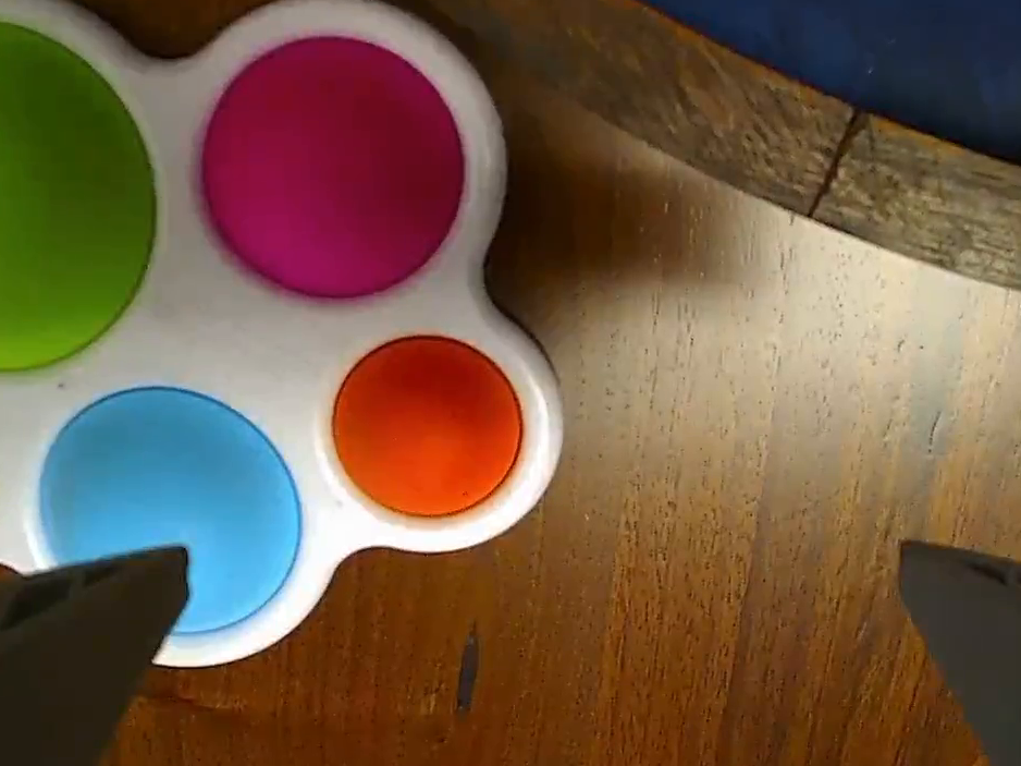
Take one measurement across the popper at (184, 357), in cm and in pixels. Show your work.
True size ≈ 11.1 cm
Opposite edges: (139, 50), (229, 661)
Size in pixels = √((229 - 139)² + (661 - 50)²) = 618 px
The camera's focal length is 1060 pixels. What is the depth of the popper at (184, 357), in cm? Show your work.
Depth = focal length · true size / size in pixels = 1060 · 11.1 / 618 = 19.0 cm
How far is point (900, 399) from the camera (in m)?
0.190
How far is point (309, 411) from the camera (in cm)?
18.3
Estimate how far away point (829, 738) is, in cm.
20.4
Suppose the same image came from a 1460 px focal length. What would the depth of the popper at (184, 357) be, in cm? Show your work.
Depth = focal length · true size / size in pixels = 1460 · 11.1 / 618 = 26.2 cm
